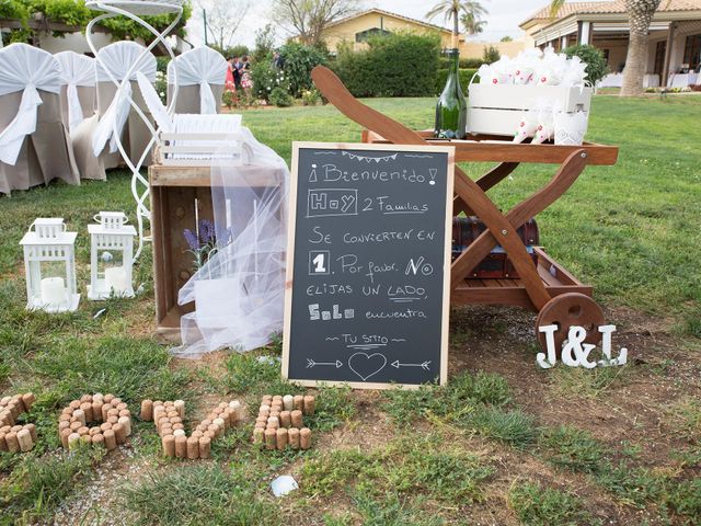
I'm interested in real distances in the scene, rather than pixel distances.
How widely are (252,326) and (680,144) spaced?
10207 millimetres

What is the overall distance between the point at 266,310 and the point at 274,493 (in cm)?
120

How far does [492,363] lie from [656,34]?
3448 centimetres

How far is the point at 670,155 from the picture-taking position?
976 cm

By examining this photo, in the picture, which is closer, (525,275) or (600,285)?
(525,275)

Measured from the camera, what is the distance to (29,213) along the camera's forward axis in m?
5.72

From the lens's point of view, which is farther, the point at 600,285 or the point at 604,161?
the point at 600,285

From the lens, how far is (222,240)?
10.4ft

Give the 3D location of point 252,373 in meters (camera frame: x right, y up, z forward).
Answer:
(-0.44, -0.49, 2.90)

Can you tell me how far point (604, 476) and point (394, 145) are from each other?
5.07ft

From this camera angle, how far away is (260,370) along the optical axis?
292 centimetres

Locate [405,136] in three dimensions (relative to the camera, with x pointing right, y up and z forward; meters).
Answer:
(0.24, 0.56, 2.85)

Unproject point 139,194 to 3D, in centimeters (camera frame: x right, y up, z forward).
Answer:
(-222, 72, 681)

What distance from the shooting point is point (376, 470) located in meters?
2.23

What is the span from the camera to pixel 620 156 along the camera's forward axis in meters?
9.66

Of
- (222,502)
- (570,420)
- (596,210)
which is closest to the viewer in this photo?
(222,502)

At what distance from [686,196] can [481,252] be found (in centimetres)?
478

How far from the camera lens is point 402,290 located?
2822 millimetres

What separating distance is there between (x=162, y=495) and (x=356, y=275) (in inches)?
47.1

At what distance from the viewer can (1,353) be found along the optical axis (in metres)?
3.08

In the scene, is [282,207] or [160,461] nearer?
[160,461]

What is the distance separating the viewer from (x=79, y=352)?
306 cm

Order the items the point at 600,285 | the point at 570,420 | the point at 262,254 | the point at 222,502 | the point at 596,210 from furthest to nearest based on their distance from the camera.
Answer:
the point at 596,210, the point at 600,285, the point at 262,254, the point at 570,420, the point at 222,502
